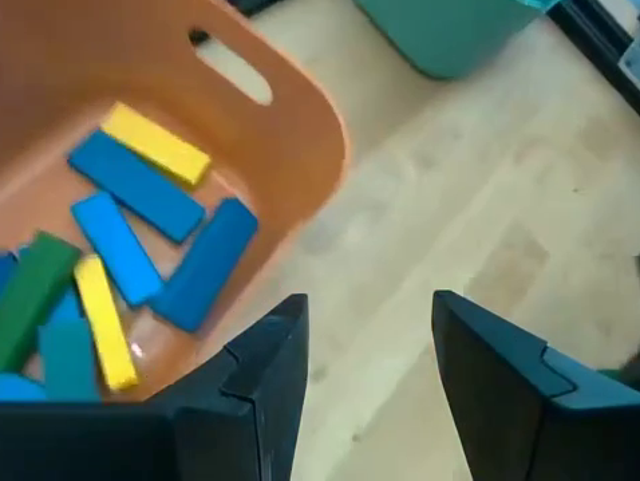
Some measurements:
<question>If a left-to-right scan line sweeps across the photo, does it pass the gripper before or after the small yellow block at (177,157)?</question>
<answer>After</answer>
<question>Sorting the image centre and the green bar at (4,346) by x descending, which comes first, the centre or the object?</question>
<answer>The centre</answer>
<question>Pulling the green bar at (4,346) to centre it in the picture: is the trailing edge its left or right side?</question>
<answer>Left</answer>
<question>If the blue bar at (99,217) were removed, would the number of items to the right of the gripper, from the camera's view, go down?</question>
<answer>No</answer>
